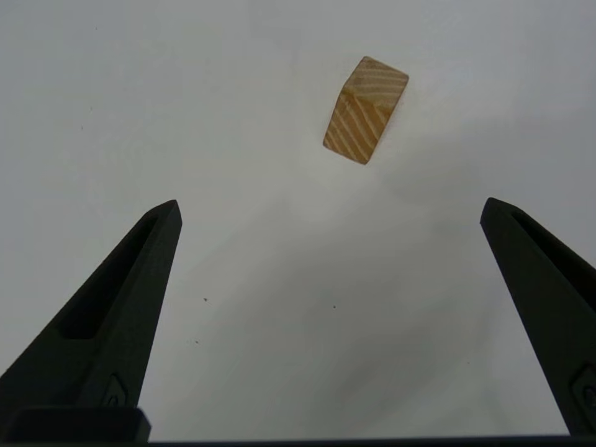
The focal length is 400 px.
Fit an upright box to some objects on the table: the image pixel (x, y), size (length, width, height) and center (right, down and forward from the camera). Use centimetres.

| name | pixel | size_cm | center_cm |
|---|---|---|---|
| wooden block | [365, 104] | [4.7, 2.5, 2.4] | [3.1, -5.4, 18.8] |

